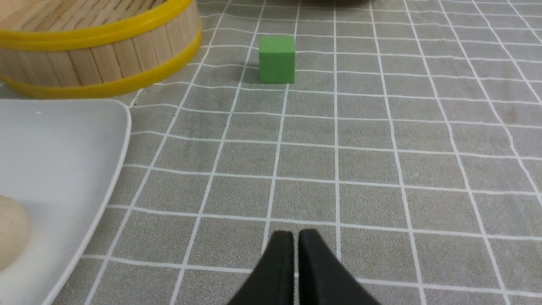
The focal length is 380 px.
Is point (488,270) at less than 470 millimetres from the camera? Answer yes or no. yes
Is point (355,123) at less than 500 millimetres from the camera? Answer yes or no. yes
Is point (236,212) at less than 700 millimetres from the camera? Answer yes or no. yes
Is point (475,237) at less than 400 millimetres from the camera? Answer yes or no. yes
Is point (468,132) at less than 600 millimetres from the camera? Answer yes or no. yes
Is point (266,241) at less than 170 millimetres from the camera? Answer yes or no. no
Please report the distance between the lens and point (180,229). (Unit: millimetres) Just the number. 264
